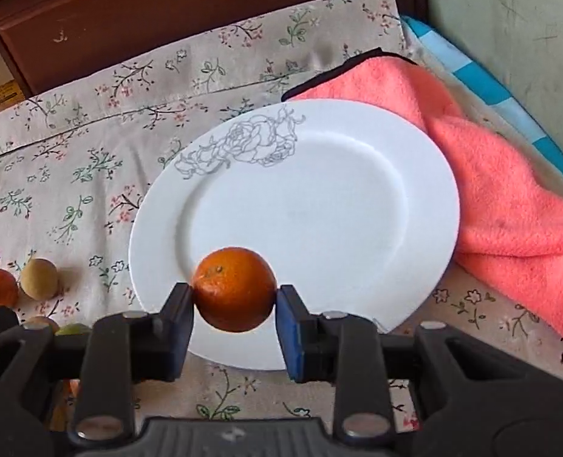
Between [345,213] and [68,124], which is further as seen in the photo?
[68,124]

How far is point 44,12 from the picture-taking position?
0.35 meters

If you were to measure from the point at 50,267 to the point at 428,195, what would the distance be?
0.800 ft

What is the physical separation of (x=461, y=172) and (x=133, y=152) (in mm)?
254

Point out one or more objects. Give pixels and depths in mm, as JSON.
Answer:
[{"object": "white plate", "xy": [359, 157], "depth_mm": 294}, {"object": "coral-pink towel", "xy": [524, 218], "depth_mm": 231}]

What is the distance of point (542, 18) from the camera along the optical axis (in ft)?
0.87

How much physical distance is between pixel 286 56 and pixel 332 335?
343 millimetres

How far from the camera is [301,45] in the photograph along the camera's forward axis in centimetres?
39.6

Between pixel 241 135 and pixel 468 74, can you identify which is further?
pixel 468 74

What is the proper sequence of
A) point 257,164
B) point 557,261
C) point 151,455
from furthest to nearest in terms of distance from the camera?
point 257,164 → point 557,261 → point 151,455

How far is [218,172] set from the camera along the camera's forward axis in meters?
0.31

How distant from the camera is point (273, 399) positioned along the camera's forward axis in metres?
0.21

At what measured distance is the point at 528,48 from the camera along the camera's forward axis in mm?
298

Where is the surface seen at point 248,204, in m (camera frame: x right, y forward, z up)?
(-0.022, 0.292, 0.016)

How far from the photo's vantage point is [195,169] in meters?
0.31

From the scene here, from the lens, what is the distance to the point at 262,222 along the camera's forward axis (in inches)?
11.05

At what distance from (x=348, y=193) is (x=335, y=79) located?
0.10 metres

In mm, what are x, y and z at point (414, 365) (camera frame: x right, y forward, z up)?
(29, 90, -29)
